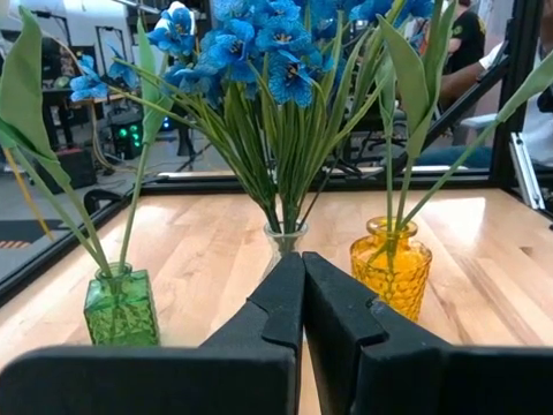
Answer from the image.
Range to the green vase at (122, 304)? Roughly is fine.
Approximately 295 millimeters.
Is pixel (163, 265) set back farther from the camera than pixel (129, 200)? Answer yes or no.
No.
Figure out whether pixel (372, 307) or pixel (535, 29) is nearer the camera.
Pixel (372, 307).
Tell me the distance from the camera to pixel (287, 22). Roughly is fine.
Approximately 220 millimeters.
Okay, pixel (341, 264) versus pixel (54, 112): which one's closer to the camera?
Pixel (341, 264).
Could you tell me how far apart pixel (535, 29) and the green vase at (122, 304) really are? Roughly is fine.
Approximately 742 millimeters.
how far is it pixel (287, 22) to pixel (129, 200)
Roughly is fine.
Approximately 602 millimeters.
